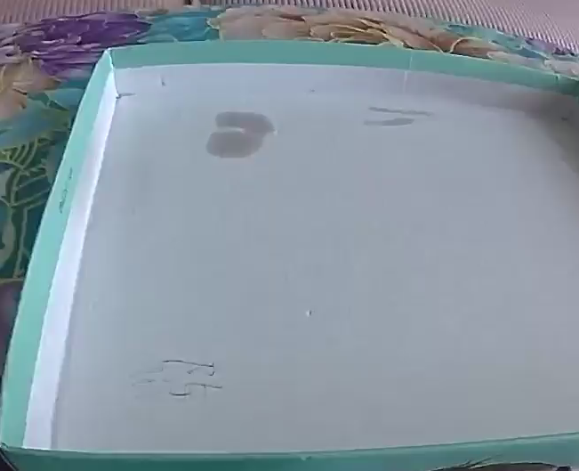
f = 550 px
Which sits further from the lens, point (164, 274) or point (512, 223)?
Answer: Point (512, 223).
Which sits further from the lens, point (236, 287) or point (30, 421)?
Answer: Point (236, 287).
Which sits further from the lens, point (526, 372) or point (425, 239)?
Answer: Point (425, 239).
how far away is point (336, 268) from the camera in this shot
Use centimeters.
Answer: Roughly 20 centimetres.
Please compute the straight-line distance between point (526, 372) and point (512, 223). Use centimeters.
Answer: Roughly 8 centimetres.
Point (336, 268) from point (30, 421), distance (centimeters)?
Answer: Roughly 12 centimetres.
